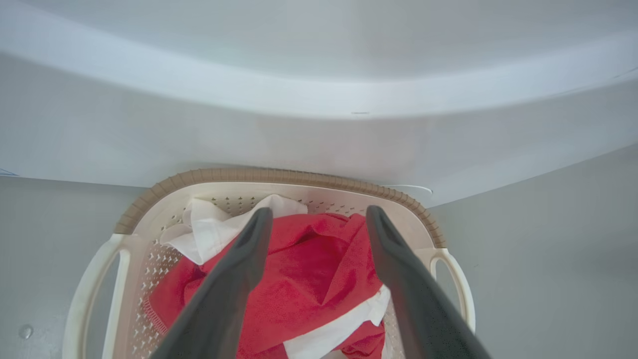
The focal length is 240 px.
Of the two, the red clothes @ 308,269 and pixel 396,179, the farther is pixel 396,179.
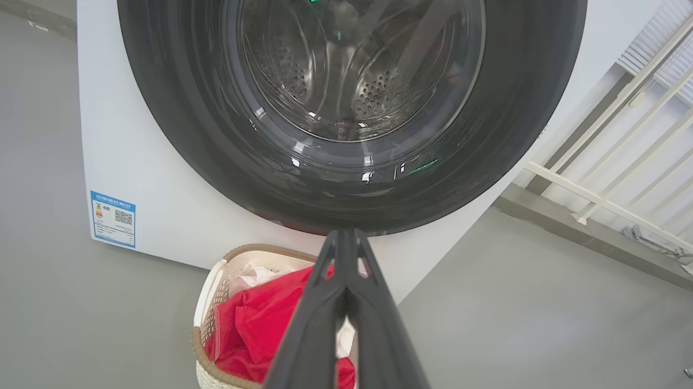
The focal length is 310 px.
Of the two, pixel 595,204 and pixel 422,307, the farther is pixel 595,204.
